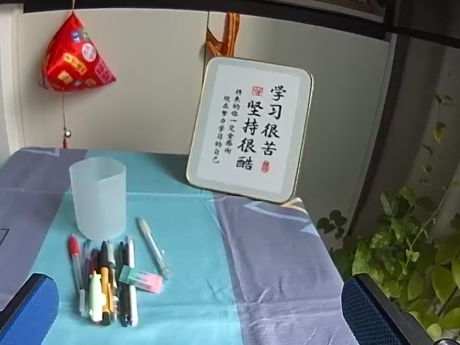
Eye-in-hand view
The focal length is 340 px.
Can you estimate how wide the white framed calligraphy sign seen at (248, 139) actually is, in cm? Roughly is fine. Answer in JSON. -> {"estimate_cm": 19}
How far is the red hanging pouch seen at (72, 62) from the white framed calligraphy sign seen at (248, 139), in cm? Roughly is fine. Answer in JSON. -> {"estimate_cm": 44}
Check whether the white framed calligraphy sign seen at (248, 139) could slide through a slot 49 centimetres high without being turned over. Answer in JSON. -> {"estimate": true}
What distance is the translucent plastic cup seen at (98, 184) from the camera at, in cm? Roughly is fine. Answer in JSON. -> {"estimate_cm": 41}
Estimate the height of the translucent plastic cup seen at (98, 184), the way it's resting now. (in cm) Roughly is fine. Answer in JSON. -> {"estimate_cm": 9}
